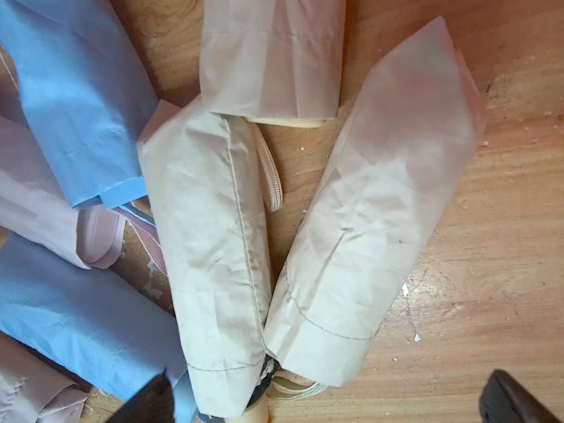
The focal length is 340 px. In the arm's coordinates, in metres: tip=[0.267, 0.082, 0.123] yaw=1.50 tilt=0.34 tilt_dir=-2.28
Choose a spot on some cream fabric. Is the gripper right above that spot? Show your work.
Cream fabric: at (410, 136)
Spot straight below the gripper: (371, 281)
Error right in the picture ≈ 0.014 m
Error up in the picture ≈ 0.062 m
Picture right, in the arm's axes = (cos(yaw), sin(yaw)) = (cos(1.50), sin(1.50)) = (0.071, 0.997)
Picture up, in the arm's axes = (-sin(yaw), cos(yaw)) = (-0.997, 0.071)
Move = error right × picture right + error up × picture up = 0.014 × (0.071, 0.997) + 0.062 × (-0.997, 0.071) = (-0.061, 0.018) m
New position = tip + move = (0.267, 0.082) + (-0.061, 0.018) = (0.206, 0.100) m
Distance to move = √((-0.061)² + 0.018²) = 0.064 m
Lined up (within 0.02 m)? 0.064 ≥ 0.02, so no
